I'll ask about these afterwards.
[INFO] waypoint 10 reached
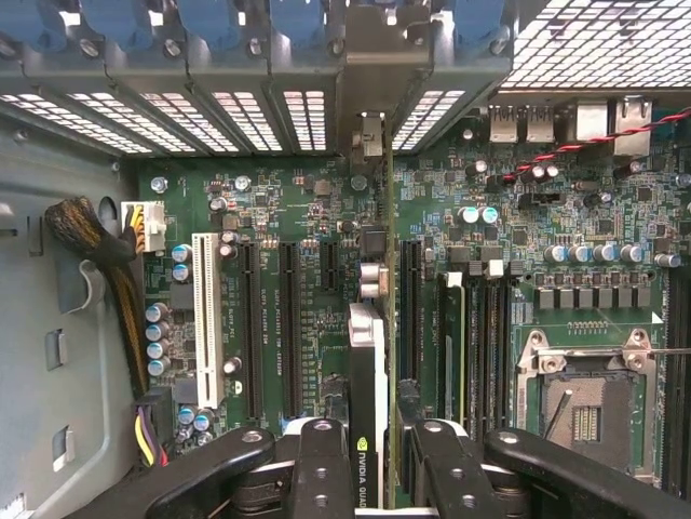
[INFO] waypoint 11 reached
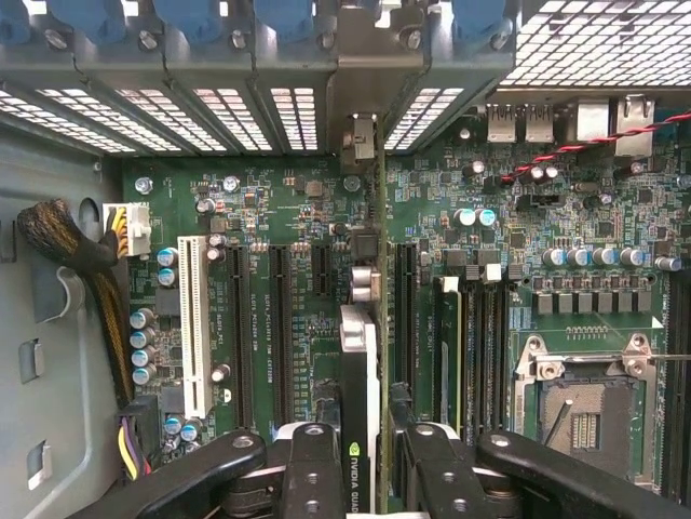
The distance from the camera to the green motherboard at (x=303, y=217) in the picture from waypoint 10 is 217 mm.
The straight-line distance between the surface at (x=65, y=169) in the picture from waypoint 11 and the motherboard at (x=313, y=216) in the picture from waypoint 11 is 107 mm.
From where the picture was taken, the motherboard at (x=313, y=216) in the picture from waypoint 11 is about 209 mm away.
